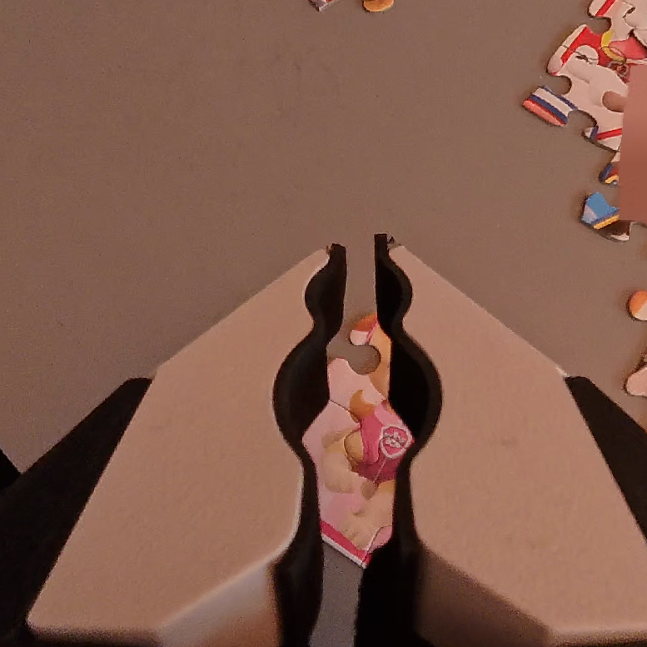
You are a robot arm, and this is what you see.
- The point at <279, 380> nearer to the lens than the point at <50, 567>?
A. No
B. Yes
- A
- Measured from the camera, is the point at <116, 494> farther than the point at <271, 93>?
A. Yes
B. No
- B
- Estimate the distance from the camera to the point at <472, 3>.
A. 14.6 centimeters
B. 26.0 centimeters
- B
- From where this photo was taken, how far away is the point at <532, 375>?
A. 4.3 centimeters
B. 9.4 centimeters
C. 44.9 centimeters
D. 20.6 centimeters
- B
- the depth at the point at <243, 410>?
A. 5.9 centimeters
B. 13.6 centimeters
C. 9.0 centimeters
- C
- Could you work out the distance between the point at <532, 375> and the point at <243, 410>?
A. 4.1 centimeters
B. 8.6 centimeters
- A
